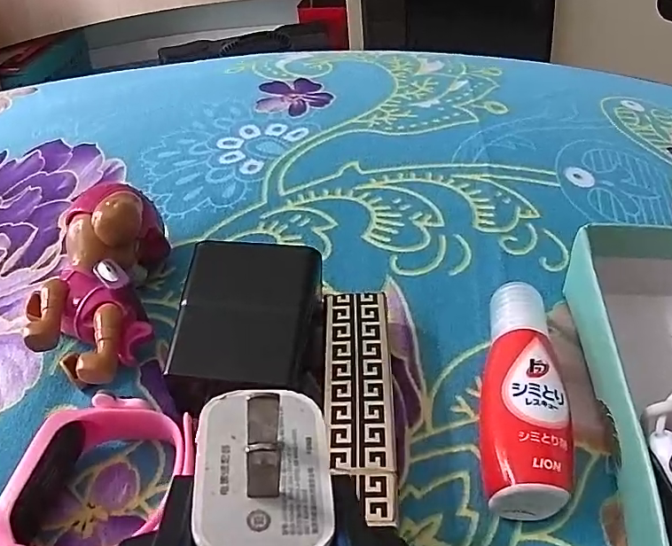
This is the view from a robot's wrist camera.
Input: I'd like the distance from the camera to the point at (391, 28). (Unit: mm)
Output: 1375 mm
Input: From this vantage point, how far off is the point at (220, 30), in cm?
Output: 149.0 cm
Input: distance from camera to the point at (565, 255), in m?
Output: 0.205 m
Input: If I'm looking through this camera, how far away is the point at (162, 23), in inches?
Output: 58.3 in
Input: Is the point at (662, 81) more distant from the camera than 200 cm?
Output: No
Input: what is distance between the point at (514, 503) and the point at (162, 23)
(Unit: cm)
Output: 168.5 cm
